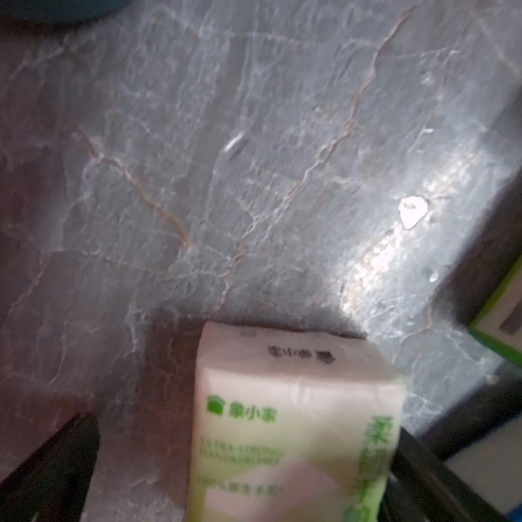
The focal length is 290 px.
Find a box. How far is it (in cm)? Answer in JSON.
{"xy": [300, 399], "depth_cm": 6.7}
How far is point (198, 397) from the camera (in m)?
0.07
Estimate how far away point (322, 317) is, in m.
0.09
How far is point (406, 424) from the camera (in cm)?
10.2
